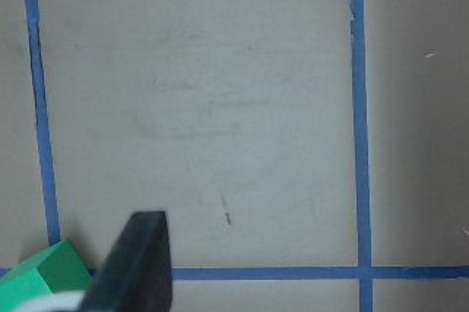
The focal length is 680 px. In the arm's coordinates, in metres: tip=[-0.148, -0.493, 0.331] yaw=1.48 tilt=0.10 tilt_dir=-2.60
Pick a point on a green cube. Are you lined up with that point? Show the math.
Green cube: pixel (54, 270)
Spot straight below the gripper: (378, 52)
Offset right in the picture ≈ -0.238 m
Offset up in the picture ≈ -0.157 m
Picture right, in the arm's axes = (cos(yaw), sin(yaw)) = (cos(1.48), sin(1.48)) = (0.091, 0.996)
Picture up, in the arm's axes = (-sin(yaw), cos(yaw)) = (-0.996, 0.091)
Move = offset right × picture right + offset up × picture up = -0.238 × (0.091, 0.996) + (-0.157) × (-0.996, 0.091) = (0.135, -0.251) m
New position = tip + move = (-0.148, -0.493) + (0.135, -0.251) = (-0.013, -0.744) m
Distance to move = √(0.135² + (-0.251)²) = 0.285 m
Lined up (within 0.02 m)? 0.285 ≥ 0.02, so no
